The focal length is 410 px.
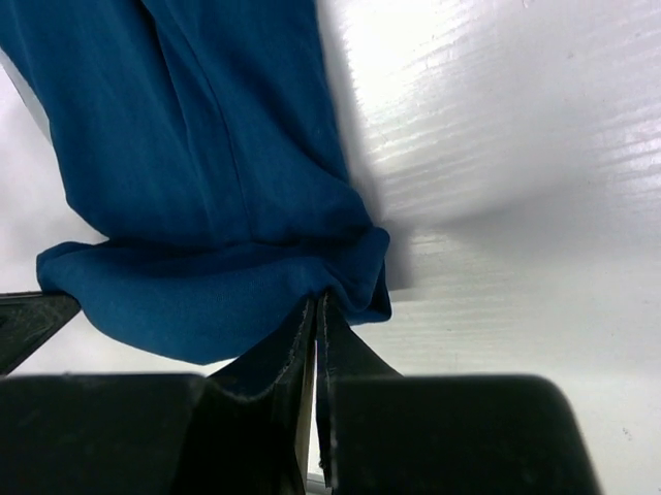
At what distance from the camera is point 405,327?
7.69 inches

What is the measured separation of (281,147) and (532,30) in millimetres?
97

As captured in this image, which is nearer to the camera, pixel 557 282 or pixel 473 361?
pixel 557 282

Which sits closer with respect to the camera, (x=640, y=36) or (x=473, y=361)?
(x=640, y=36)

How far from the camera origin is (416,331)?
19.3 centimetres

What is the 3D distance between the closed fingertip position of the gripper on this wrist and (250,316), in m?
0.035

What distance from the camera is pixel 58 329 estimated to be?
235 millimetres

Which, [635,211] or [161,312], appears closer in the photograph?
[635,211]

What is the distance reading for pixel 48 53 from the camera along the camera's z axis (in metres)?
0.204

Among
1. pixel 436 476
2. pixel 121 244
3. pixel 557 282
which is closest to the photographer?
pixel 436 476

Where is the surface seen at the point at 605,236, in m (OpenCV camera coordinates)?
(0.094, -0.005, 0.138)

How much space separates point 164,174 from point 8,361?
0.447 feet

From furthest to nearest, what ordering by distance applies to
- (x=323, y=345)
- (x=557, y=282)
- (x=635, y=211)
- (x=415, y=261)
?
1. (x=415, y=261)
2. (x=557, y=282)
3. (x=635, y=211)
4. (x=323, y=345)

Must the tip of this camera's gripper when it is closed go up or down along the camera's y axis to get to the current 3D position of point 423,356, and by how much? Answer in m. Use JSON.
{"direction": "down", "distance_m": 0.032}

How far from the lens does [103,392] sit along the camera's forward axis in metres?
0.033

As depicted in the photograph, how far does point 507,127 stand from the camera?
136 millimetres

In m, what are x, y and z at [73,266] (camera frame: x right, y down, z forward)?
(-0.148, 0.009, 0.232)

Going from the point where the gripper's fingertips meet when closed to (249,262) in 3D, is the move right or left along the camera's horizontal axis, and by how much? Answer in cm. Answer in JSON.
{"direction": "left", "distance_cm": 3.4}

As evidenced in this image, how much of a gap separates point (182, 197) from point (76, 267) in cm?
7.9

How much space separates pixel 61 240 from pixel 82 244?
6.7 cm

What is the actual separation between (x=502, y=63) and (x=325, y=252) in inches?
3.77

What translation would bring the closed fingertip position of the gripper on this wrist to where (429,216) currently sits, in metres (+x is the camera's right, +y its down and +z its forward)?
(0.044, -0.033, 0.014)

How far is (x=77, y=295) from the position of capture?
23.3 cm

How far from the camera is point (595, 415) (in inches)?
6.78

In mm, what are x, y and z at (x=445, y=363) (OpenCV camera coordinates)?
(54, 54, 195)

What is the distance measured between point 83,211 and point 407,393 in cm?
27.3

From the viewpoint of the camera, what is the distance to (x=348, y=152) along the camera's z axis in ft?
0.544
